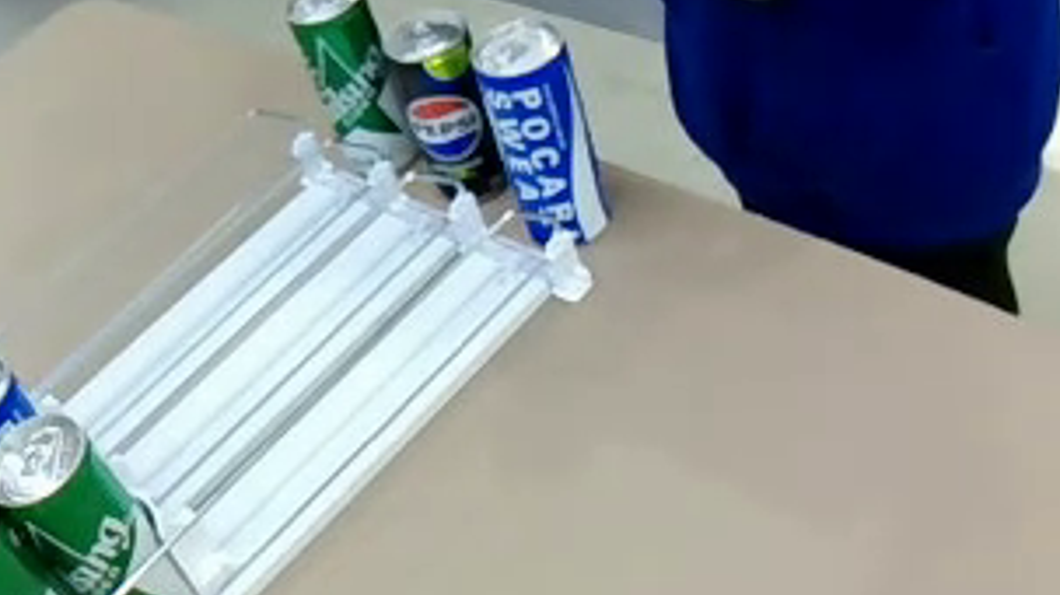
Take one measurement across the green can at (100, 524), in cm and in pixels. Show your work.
Physical size ~ 5.0 cm
Endpoints: (50, 564), (135, 497)
Size in the image = sqrt((135 - 50)**2 + (564 - 497)**2) = 108 px
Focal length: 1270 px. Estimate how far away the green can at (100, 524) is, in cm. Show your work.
Depth = focal length * physical size / size in the image = 1270 * 5.0 / 108 = 58.8 cm
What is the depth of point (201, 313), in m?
0.797
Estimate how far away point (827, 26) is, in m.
0.775
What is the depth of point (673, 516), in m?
0.592
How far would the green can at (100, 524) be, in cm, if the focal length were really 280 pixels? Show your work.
Depth = focal length * physical size / size in the image = 280 * 5.0 / 108 = 13.0 cm
